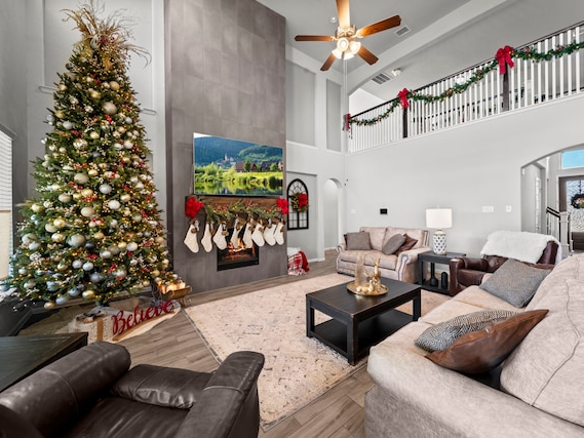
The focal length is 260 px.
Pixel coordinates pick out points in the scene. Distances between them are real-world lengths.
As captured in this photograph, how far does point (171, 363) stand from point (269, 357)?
0.79 metres

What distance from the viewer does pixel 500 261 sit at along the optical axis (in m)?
3.26

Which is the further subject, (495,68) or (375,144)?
(375,144)

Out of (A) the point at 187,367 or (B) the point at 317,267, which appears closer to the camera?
(A) the point at 187,367

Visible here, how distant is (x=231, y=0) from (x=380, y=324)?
215 inches

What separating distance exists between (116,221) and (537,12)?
7736 millimetres

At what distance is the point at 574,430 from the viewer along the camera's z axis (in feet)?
2.29

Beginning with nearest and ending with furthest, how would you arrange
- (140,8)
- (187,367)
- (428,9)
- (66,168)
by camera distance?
(187,367), (66,168), (140,8), (428,9)

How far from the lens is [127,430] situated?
1.00m

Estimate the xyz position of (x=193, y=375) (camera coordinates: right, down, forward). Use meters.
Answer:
(-0.46, 0.74, 1.24)

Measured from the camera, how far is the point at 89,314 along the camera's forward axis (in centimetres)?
266

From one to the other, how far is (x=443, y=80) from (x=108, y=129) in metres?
5.71

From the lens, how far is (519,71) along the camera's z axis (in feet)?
13.7

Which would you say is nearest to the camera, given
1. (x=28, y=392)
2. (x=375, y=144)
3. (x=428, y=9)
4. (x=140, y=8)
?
(x=28, y=392)

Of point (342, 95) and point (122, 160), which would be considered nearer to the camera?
point (122, 160)

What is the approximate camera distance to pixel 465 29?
202 inches

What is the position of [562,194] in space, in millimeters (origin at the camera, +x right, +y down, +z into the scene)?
(8221, -747, 7569)

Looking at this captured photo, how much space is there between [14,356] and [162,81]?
4.01m

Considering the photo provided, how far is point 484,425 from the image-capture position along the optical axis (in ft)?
2.65

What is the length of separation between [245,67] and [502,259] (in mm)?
4939

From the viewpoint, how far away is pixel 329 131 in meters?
6.83

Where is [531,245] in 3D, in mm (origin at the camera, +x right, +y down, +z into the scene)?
(3064, 341, 3209)

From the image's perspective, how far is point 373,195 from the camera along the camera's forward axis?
248 inches
